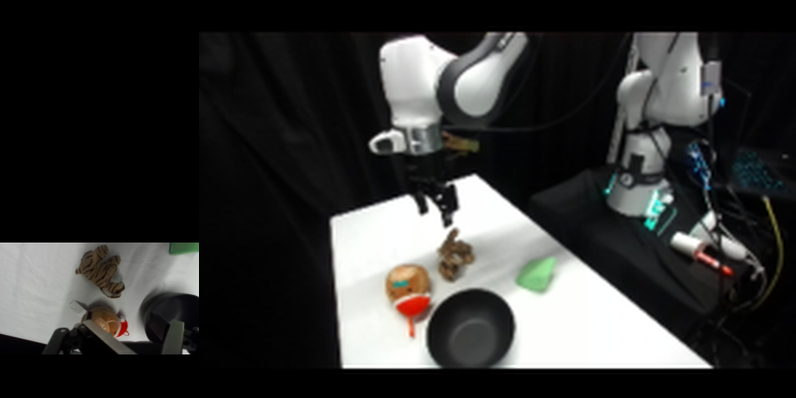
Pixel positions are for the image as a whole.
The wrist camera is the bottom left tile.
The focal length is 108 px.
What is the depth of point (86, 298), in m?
0.333
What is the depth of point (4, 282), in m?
0.305
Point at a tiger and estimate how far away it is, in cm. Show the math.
Pixel: (101, 270)
Edge pixels: (84, 254), (123, 283)
Size in the image = sqrt((123 - 84)^2 + (283 - 254)^2) = 49 px
Actual size: about 11.8 cm
Depth = focal length * actual size / size in the image = 108 * 11.8 / 49 = 26.0 cm
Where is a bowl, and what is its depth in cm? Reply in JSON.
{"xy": [171, 310], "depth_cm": 35.2}
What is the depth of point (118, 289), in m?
0.275
